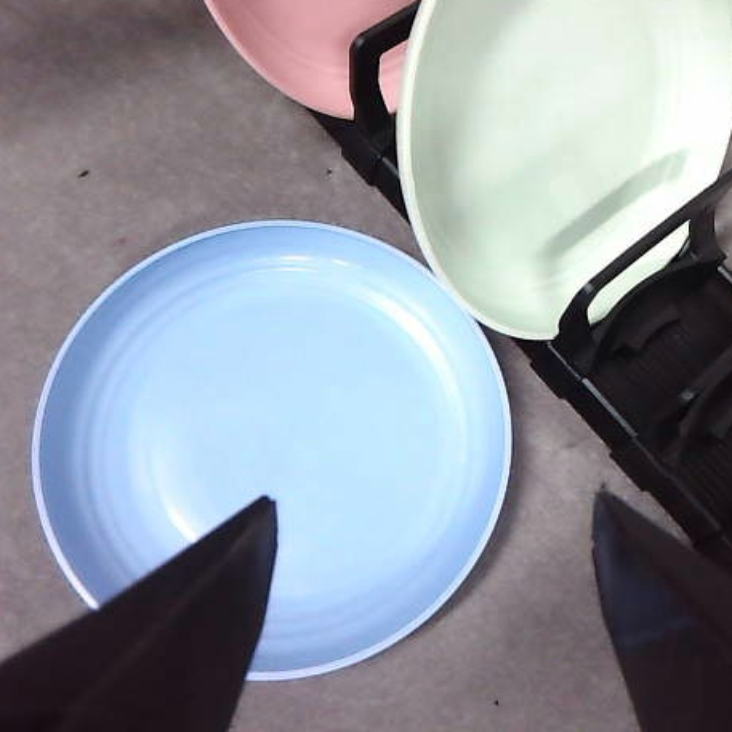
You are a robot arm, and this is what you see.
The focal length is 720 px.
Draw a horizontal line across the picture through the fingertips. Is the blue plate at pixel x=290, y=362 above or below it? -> above
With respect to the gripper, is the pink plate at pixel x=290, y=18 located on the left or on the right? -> left
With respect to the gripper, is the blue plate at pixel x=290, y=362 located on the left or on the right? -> left
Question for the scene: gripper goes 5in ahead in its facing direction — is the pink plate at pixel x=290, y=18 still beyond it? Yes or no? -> yes
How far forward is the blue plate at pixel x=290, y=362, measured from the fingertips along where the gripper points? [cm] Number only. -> 21.2
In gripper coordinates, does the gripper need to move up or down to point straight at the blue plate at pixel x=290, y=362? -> down
